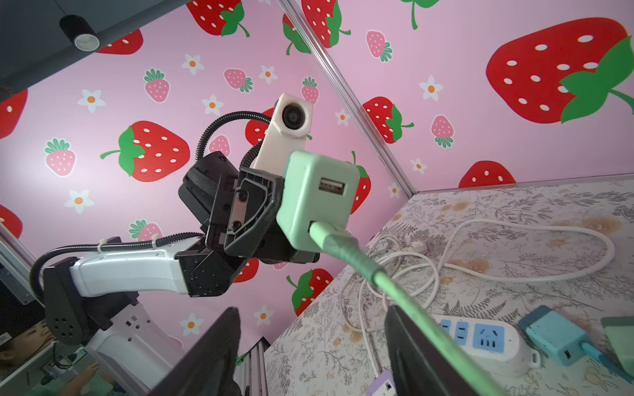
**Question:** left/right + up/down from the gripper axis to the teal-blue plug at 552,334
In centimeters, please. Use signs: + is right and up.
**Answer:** [26.9, -15.6]

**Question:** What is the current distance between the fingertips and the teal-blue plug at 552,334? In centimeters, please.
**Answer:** 32.6

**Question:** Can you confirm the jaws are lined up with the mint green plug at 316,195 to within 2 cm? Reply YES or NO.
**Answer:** NO

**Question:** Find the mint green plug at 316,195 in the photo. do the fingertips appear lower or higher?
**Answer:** lower

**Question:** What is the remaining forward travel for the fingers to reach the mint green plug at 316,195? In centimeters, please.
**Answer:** 3.1

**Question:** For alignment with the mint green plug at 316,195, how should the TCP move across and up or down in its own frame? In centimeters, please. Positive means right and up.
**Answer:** [0.1, 4.1]

